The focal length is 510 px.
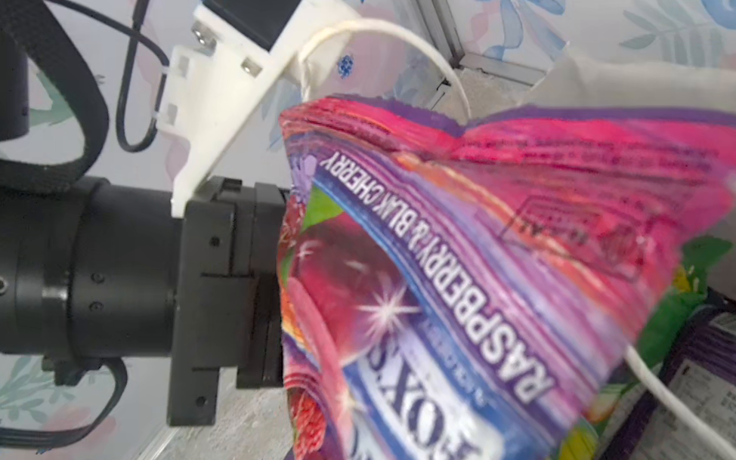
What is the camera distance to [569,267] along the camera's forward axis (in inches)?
2.74

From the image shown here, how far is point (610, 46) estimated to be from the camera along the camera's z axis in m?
0.512

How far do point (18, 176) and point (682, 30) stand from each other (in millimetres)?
506

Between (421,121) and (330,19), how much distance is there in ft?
0.281

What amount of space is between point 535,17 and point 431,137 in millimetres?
532

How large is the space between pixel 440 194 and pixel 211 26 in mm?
122

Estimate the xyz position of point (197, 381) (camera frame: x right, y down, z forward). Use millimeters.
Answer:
(-49, 42, 159)

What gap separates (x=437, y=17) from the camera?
0.659m

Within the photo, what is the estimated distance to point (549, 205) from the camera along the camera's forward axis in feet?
0.248

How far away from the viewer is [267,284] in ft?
0.554

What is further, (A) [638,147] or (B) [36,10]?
(B) [36,10]

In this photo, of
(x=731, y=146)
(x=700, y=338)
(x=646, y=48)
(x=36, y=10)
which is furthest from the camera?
(x=646, y=48)

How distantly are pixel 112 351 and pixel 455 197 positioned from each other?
0.145m

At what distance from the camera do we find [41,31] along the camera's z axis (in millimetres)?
150

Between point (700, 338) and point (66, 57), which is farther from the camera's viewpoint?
point (700, 338)

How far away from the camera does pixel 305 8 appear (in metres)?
0.179

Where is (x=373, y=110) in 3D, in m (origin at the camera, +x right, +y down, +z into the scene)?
(0.002, -0.026, 0.120)

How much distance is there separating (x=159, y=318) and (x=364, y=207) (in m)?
0.110

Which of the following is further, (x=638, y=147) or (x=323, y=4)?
(x=323, y=4)

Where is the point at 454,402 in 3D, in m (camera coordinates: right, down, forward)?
(0.013, 0.023, 0.072)

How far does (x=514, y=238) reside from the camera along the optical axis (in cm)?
7.6

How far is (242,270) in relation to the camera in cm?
16.2

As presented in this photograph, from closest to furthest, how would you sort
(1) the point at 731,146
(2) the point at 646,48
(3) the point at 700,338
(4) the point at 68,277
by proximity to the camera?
(1) the point at 731,146, (4) the point at 68,277, (3) the point at 700,338, (2) the point at 646,48
